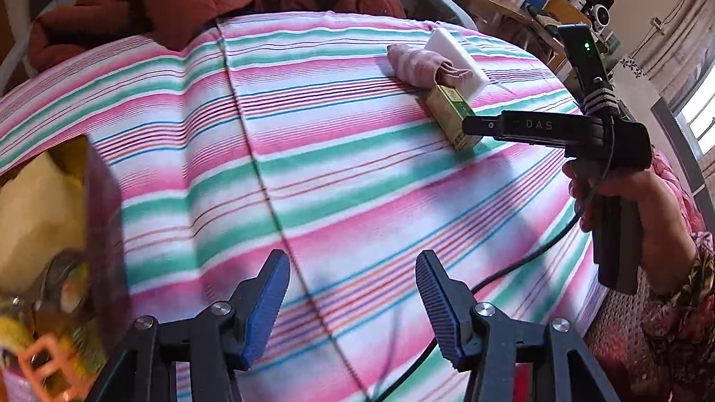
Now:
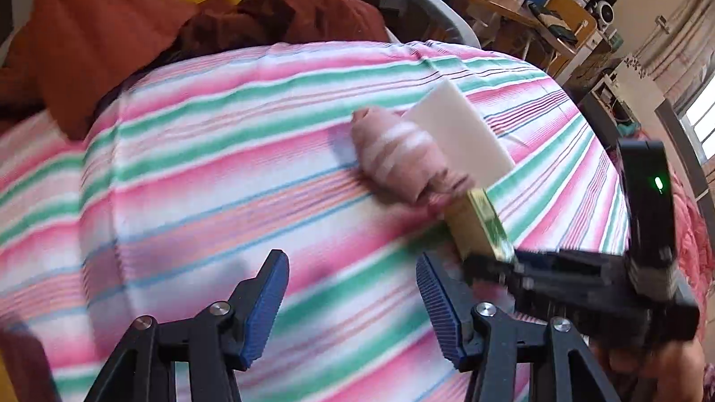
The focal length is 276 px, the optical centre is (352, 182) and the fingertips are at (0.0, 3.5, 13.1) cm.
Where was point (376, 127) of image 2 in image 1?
[403, 48]
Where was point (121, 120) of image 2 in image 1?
[224, 36]
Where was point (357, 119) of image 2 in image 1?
[391, 47]
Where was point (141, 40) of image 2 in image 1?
out of view
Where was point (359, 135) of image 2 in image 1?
[393, 53]
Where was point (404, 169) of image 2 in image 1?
[424, 62]
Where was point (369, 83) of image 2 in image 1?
[397, 38]
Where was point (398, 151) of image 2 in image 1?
[418, 55]
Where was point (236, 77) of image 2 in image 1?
[309, 23]
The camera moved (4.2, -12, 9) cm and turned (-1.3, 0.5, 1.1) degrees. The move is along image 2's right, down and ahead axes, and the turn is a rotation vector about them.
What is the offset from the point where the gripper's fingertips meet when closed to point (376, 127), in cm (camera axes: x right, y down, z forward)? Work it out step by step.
Same point in image 1: (403, 48)
Lens distortion: too large to triangulate
Depth ≈ 19.7 cm
Right of the camera = (x - centre x) * depth / focal length = (376 - 352) * 19.7 / 276 = 1.7 cm
Down from the camera = (y - centre y) * depth / focal length = (127 - 182) * 19.7 / 276 = -3.9 cm
Offset = (right, down, depth) - fingertips = (1.7, -3.9, 19.7) - (0.0, 3.5, 13.1) = (1.7, -7.4, 6.6) cm
If I closed now, would that point be between the fingertips? no
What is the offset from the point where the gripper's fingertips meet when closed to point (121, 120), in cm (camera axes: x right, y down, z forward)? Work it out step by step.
Same point in image 1: (224, 36)
Lens distortion: too large to triangulate
Depth ≈ 17.1 cm
Right of the camera ≈ -19.8 cm
Down from the camera ≈ -5.3 cm
Offset = (right, down, depth) - fingertips = (-19.8, -5.3, 17.1) - (0.0, 3.5, 13.1) = (-19.8, -8.8, 4.0) cm
If I closed now, would that point be between the fingertips? no
